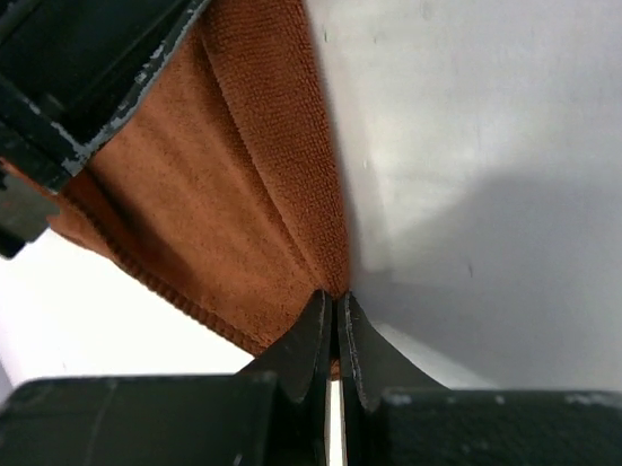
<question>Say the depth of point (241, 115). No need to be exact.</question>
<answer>Approximately 14 centimeters</answer>
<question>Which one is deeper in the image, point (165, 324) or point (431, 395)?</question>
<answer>Point (165, 324)</answer>
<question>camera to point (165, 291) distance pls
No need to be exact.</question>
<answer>Approximately 19 centimeters</answer>
